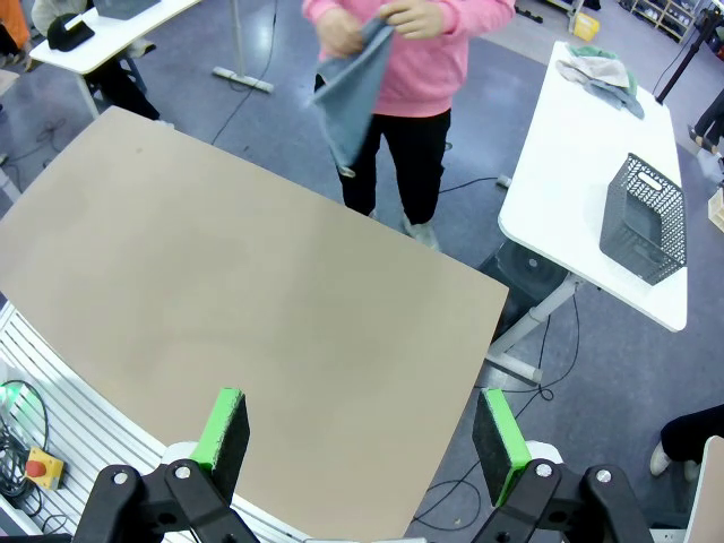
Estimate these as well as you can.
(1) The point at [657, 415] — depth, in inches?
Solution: about 63.1 in
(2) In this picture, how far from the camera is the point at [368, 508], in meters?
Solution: about 0.604 m
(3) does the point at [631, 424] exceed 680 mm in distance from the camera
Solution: yes
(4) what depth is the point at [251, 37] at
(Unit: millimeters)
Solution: about 2610 mm
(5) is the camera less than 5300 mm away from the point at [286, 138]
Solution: yes
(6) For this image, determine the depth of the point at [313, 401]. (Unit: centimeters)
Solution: about 68.0 cm
